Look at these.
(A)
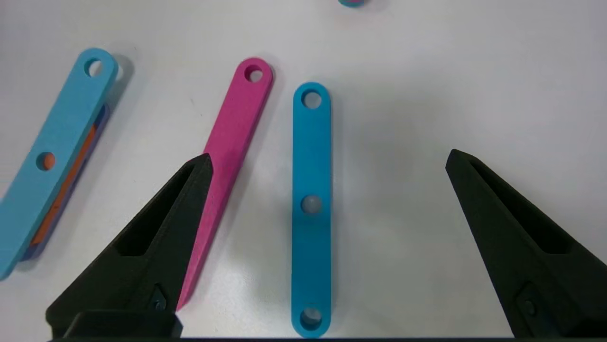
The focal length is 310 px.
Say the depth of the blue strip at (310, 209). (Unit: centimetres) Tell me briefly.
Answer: The depth is 14.7 cm.
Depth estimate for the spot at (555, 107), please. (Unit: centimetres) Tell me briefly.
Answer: Looks like 15.1 cm.
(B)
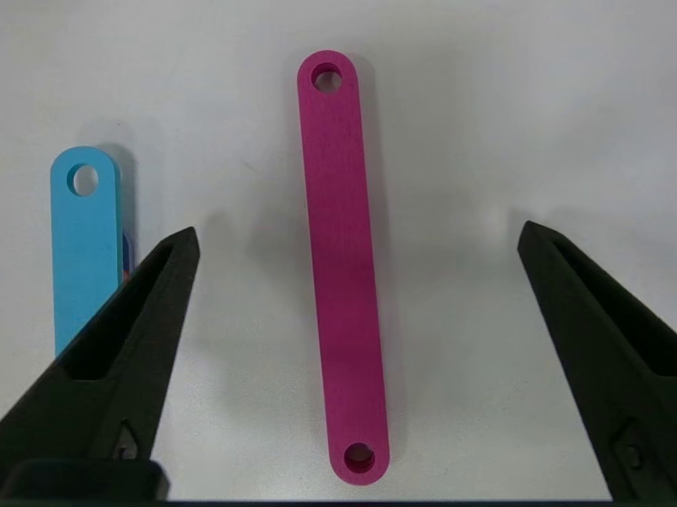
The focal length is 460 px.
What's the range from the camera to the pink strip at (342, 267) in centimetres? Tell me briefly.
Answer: It's roughly 13.5 cm from the lens.
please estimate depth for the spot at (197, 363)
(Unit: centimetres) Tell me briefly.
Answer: 14.1 cm, roughly.
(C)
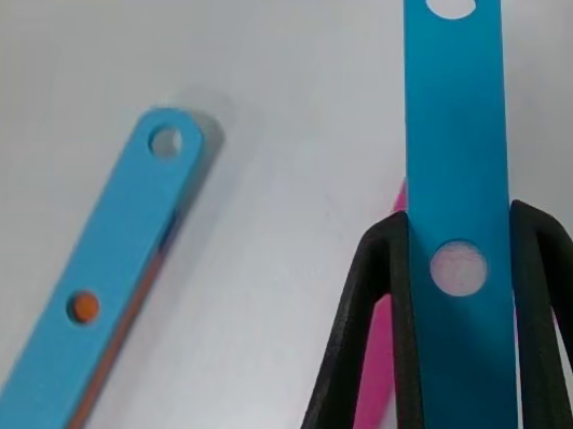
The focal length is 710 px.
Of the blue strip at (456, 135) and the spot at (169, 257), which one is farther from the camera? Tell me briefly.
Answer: The spot at (169, 257) is the farther one.
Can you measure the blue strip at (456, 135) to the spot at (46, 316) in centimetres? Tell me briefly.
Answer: About 12.7 cm.
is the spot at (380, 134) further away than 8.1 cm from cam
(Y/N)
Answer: Y
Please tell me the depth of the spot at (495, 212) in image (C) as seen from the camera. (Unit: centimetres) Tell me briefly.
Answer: Roughly 12.3 cm.
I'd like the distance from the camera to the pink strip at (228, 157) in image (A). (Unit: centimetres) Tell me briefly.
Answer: Roughly 14.8 cm from the viewpoint.
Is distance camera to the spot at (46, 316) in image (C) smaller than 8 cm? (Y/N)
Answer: N
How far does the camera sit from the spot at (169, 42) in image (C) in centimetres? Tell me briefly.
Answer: Looks like 22.1 cm.
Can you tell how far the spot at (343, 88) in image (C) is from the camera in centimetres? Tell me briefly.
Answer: It's 20.7 cm away.
